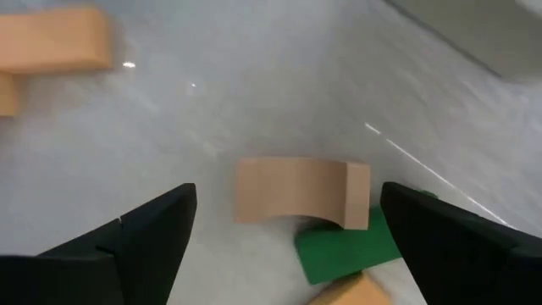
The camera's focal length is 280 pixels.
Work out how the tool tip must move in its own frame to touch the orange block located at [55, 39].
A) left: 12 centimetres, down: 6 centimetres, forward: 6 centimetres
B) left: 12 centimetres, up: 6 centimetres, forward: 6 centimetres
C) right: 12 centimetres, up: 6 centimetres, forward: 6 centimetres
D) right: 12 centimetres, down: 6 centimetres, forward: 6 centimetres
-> B) left: 12 centimetres, up: 6 centimetres, forward: 6 centimetres
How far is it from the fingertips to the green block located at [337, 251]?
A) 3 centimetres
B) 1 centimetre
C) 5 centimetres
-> C) 5 centimetres
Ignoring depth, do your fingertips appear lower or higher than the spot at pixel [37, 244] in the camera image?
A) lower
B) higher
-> B) higher
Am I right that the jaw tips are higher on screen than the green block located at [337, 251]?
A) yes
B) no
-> A) yes
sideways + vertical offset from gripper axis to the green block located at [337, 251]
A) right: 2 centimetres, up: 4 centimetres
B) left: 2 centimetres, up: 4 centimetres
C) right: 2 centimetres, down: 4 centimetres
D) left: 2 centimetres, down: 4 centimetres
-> C) right: 2 centimetres, down: 4 centimetres
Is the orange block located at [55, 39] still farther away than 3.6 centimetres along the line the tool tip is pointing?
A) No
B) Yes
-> B) Yes
